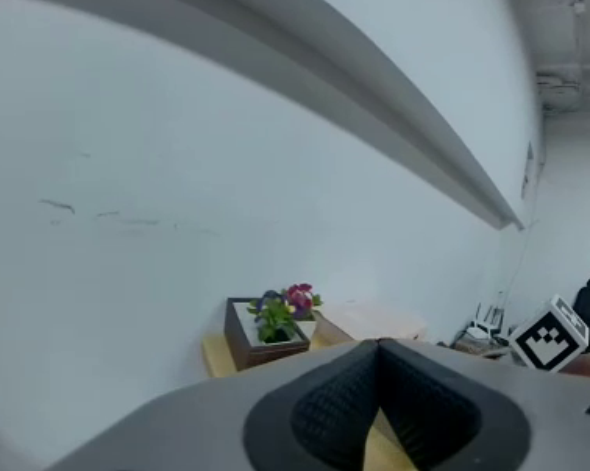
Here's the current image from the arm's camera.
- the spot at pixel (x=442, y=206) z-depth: 0.976 meters
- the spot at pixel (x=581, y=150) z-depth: 1.235 meters
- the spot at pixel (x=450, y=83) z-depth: 0.561 meters
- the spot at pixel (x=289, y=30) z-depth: 0.461 meters
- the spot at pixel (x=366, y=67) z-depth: 0.506 meters
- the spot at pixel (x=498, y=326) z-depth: 1.466 meters
